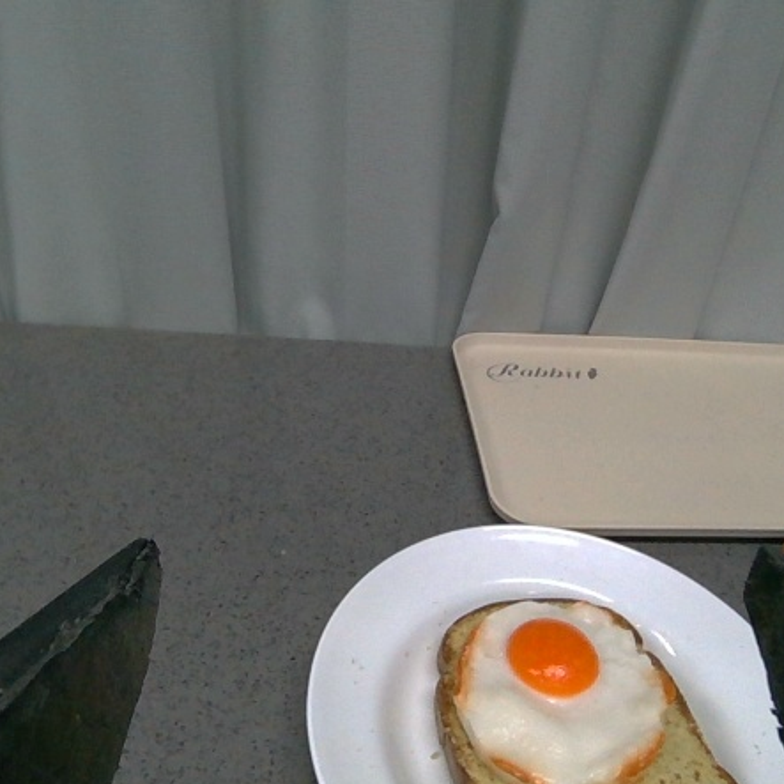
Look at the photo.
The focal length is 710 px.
**Question:** Along the direction of approach, how far does the plate @ (372, 735) lie ahead of the tips? Tell me briefly.
**Answer:** About 0.118 metres.

**Question:** How far are the fingers' ends from the fried egg? Tell me briefly.
**Answer:** I'd put it at 0.221 metres.

**Question:** What direction, left or right, puts the gripper in line with the plate @ (372, 735)? Tell me briefly.
**Answer:** My answer: left.

**Question:** How far up or down in the gripper frame must the TCP shift to be aligned with the plate @ (372, 735)? Tell me briefly.
**Answer:** Approximately 0.191 metres down.

